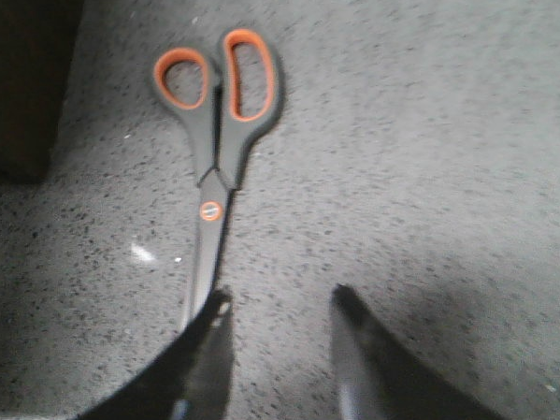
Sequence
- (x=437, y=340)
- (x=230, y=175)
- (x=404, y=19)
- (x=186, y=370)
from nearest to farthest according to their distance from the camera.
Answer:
(x=186, y=370) < (x=437, y=340) < (x=230, y=175) < (x=404, y=19)

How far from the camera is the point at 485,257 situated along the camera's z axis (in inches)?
9.26

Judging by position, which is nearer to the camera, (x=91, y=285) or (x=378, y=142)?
(x=91, y=285)

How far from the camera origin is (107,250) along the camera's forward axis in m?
0.244

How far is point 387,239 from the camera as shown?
240 millimetres

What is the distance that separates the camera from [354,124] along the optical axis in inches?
10.35

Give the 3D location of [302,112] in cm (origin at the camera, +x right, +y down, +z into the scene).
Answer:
(1.3, -5.7, 26.7)

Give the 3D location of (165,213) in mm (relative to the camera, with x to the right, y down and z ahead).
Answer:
(-62, 2, 249)

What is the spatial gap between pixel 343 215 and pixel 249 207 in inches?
2.02

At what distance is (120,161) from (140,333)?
9.6 centimetres

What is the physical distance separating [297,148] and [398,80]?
0.075m

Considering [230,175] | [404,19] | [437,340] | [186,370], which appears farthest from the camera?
[404,19]

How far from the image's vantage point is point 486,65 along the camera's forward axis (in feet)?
0.894

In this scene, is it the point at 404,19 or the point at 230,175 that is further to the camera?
the point at 404,19

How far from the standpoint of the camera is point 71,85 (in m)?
0.277

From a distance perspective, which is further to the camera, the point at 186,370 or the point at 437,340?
the point at 437,340

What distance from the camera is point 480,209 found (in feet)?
0.799

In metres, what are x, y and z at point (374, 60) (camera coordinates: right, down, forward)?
(0.058, -0.091, 0.277)

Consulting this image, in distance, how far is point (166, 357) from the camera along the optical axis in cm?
8.2

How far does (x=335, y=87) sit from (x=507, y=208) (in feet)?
0.382

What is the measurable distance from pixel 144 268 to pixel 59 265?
45 millimetres

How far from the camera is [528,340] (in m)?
0.222

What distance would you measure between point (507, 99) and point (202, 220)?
187mm
